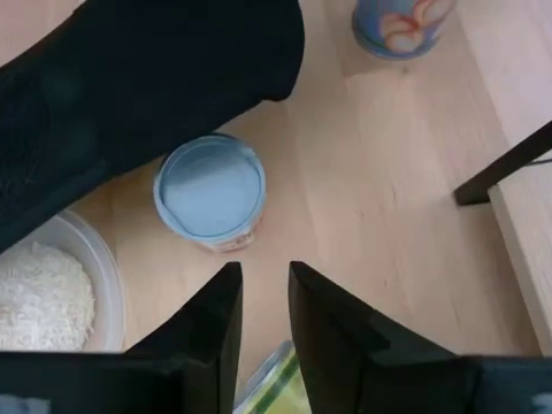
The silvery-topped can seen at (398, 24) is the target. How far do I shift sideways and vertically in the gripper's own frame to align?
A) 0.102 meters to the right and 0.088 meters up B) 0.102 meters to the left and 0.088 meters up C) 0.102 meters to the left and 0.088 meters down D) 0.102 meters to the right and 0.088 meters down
A
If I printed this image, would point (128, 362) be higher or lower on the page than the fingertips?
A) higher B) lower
B
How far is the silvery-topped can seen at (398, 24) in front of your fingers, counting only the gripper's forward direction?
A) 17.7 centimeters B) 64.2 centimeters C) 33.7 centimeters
A
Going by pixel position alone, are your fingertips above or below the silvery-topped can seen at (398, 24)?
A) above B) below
B
